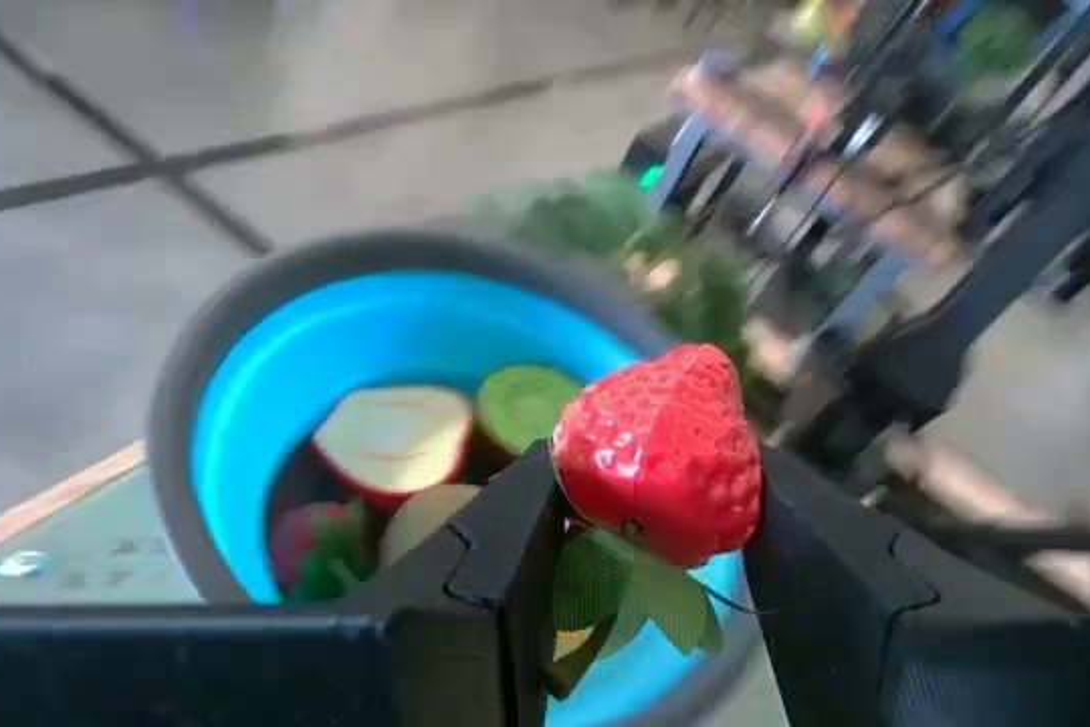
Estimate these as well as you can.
Input: What width must the gripper clear to close on the red strawberry @ (655,437)? I need it in cm. Roughly is fine.
Output: 3 cm
